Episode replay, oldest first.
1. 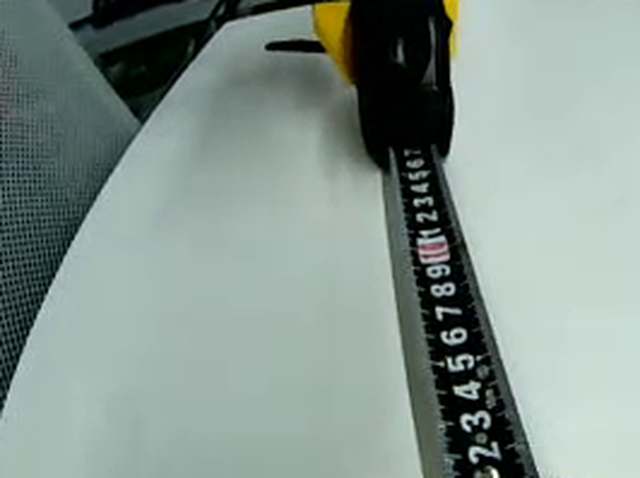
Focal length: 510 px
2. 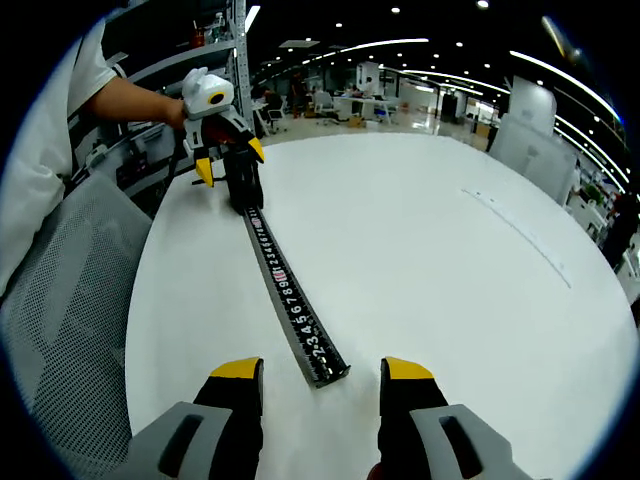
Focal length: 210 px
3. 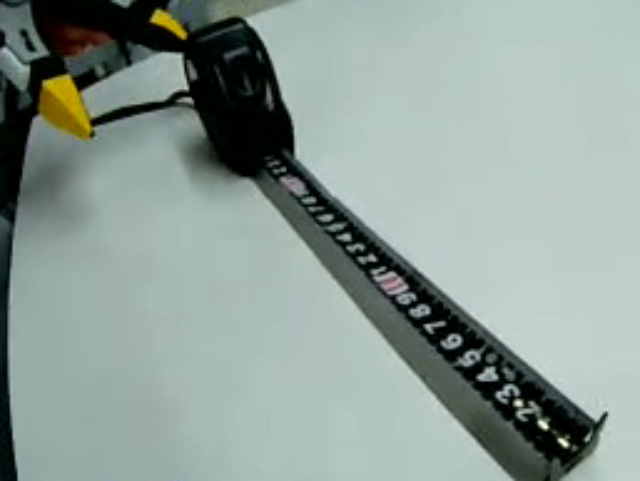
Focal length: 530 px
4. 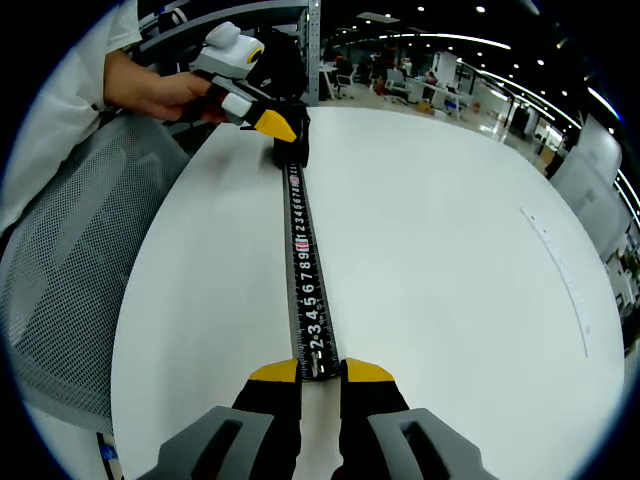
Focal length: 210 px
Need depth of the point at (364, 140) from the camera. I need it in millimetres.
344
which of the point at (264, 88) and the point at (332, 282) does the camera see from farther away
point at (264, 88)
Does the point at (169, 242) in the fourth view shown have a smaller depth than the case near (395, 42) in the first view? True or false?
True.
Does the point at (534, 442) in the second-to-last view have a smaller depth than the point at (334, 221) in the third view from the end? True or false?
True.
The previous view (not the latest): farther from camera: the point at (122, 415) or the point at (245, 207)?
point at (245, 207)
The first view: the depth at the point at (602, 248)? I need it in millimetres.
174
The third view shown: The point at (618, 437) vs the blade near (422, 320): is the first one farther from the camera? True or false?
False.
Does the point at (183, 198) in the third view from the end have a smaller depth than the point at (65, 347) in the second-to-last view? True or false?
False.
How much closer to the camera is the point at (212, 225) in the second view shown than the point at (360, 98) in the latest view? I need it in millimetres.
2901
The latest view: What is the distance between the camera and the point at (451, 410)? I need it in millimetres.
99
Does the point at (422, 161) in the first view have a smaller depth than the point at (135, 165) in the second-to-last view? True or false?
True.
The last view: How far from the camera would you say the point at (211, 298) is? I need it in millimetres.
148
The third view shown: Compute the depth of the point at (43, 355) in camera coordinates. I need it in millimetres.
241
